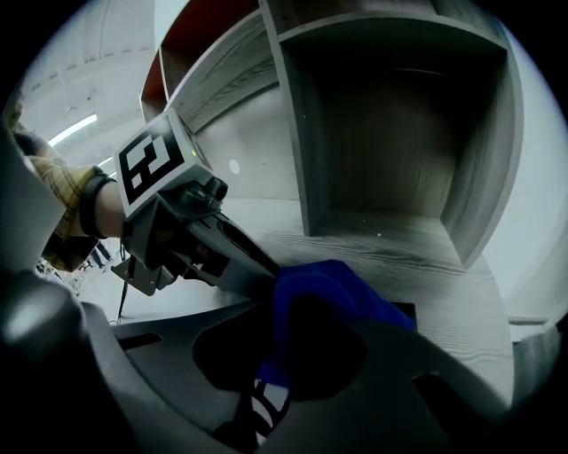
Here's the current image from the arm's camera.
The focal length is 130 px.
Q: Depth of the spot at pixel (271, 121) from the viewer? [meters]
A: 0.260
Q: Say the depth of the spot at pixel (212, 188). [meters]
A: 0.120
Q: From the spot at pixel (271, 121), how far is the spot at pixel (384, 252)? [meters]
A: 0.341
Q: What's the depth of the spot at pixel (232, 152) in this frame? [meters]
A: 0.372
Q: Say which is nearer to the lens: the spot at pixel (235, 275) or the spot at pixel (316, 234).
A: spot at pixel (235, 275)
